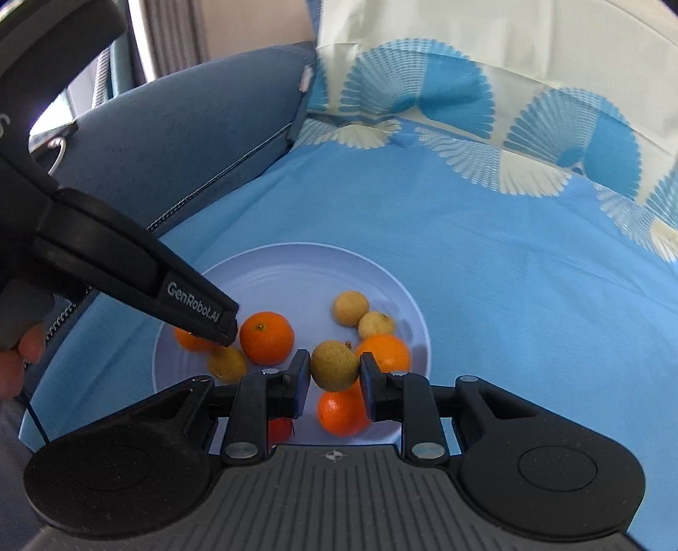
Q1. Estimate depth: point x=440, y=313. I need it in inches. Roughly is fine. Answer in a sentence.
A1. Relative to the camera, point x=440, y=313 sits at a depth of 10 inches.

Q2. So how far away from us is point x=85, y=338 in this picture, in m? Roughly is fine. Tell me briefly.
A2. Measured from the camera, point x=85, y=338 is 0.20 meters away.

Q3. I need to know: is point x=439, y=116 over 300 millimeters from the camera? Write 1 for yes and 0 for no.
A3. 1

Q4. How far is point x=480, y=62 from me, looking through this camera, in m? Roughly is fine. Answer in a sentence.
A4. From where the picture was taken, point x=480, y=62 is about 0.36 meters away.

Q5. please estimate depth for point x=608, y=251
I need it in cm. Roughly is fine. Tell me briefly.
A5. Point x=608, y=251 appears at a camera distance of 29 centimeters.

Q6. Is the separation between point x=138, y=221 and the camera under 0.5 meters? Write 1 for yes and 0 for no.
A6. 1

